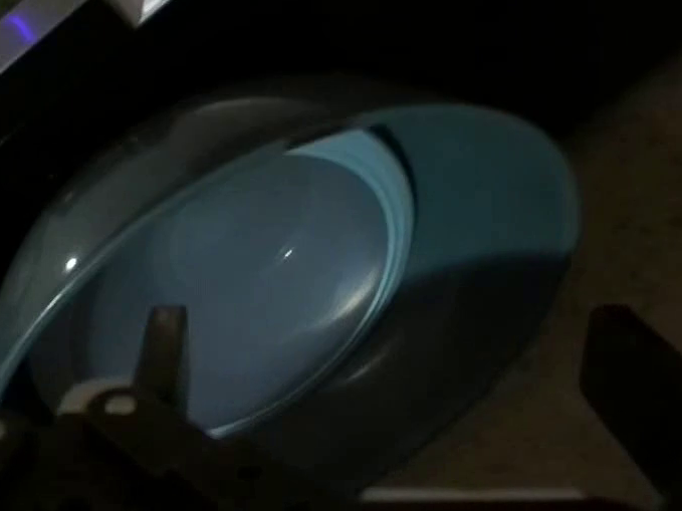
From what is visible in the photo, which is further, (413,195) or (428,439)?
(428,439)

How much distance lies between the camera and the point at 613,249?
546 millimetres

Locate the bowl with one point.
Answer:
(480, 174)

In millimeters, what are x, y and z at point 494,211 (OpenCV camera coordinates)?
(75, -22, 378)

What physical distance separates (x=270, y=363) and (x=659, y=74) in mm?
380

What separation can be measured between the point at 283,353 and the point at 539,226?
0.16 m

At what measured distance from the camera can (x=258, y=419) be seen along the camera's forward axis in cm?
43.1

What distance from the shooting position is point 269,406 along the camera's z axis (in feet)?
1.42

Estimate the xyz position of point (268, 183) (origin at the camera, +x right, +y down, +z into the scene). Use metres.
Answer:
(-0.036, -0.036, 0.365)

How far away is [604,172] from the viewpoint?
572 mm

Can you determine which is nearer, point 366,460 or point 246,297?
point 246,297

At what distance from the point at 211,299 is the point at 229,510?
0.32m

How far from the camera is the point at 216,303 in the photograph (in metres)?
0.40

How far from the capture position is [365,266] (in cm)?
42.2

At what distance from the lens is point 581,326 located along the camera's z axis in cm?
52.9

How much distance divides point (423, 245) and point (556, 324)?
0.532ft

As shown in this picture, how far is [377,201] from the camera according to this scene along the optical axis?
39.3 centimetres

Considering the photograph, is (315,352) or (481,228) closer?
(481,228)
